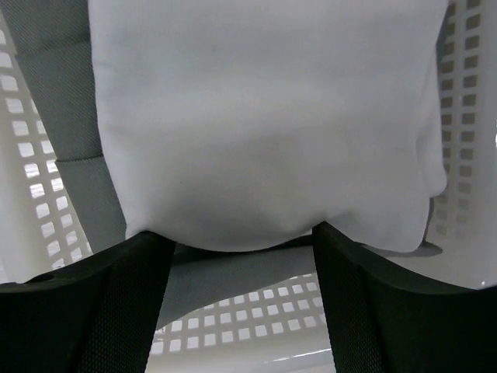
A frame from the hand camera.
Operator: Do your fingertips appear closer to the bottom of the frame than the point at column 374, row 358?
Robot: No.
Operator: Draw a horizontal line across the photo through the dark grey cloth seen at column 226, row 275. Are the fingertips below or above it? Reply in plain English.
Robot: In the photo, the fingertips are above the dark grey cloth seen at column 226, row 275.
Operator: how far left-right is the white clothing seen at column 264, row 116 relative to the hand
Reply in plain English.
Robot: Looks like 9 mm right.
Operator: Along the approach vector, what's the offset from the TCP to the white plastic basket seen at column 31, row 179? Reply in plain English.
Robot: Still 13 mm.
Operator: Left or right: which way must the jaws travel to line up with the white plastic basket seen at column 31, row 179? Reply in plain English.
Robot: Left, as far as I can tell.
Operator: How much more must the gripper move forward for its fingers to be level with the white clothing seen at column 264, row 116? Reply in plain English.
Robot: About 17 mm.
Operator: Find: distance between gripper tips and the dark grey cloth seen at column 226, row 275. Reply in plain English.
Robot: It's 28 mm.
